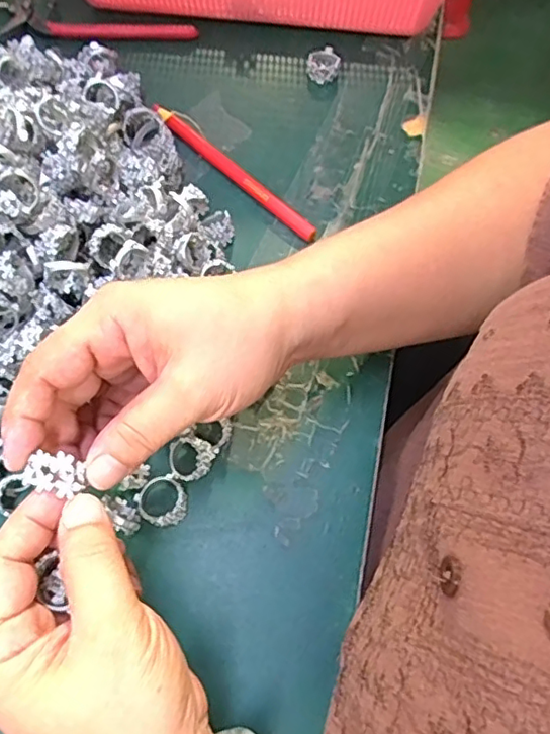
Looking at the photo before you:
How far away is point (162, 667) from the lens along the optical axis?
0.196 m

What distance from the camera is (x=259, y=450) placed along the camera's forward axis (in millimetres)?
319

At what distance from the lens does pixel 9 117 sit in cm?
30.3

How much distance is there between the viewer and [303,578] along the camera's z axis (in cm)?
29.4

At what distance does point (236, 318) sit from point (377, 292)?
0.220 feet

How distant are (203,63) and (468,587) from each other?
0.377 meters

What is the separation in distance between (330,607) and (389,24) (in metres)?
0.371

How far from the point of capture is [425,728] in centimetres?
18.1

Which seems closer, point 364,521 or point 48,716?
point 48,716

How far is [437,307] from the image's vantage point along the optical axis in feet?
0.915

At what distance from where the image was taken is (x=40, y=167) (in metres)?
0.320

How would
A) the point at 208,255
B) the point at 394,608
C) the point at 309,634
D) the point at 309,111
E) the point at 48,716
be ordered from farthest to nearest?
the point at 309,111 → the point at 208,255 → the point at 309,634 → the point at 394,608 → the point at 48,716

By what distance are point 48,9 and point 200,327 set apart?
0.336m

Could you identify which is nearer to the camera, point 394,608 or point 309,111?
point 394,608

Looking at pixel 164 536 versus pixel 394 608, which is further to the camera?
pixel 164 536

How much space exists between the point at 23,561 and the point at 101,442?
5.0cm

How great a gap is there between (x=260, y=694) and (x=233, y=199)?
27.8 centimetres

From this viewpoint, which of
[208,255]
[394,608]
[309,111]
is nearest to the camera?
[394,608]

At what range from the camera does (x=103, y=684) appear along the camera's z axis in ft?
0.608

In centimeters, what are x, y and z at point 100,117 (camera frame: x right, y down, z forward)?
(-9.7, -13.8, 33.0)

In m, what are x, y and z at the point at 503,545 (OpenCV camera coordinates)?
(0.070, 0.055, 0.185)

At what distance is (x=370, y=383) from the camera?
33.5 cm

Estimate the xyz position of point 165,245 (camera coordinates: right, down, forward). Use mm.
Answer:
(-61, -67, 328)
